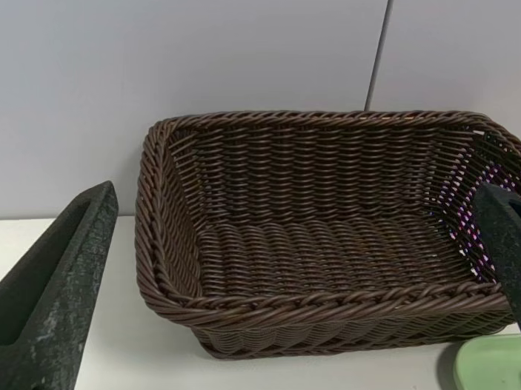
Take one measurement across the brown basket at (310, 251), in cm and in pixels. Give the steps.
True span ≈ 18.8 cm
Edges: (371, 113), (382, 347)
Span in the image = sqrt((382 - 371)^2 + (347 - 113)^2) = 234 px
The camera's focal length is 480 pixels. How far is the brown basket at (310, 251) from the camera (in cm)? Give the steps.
Distance from the camera = focal length * true span / span in the image = 480 * 18.8 / 234 = 38.6 cm
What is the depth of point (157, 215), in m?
0.310
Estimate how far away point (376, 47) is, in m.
0.375
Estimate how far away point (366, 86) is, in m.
0.397
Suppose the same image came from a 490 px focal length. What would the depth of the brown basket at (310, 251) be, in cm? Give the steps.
Distance from the camera = focal length * true span / span in the image = 490 * 18.8 / 234 = 39.4 cm
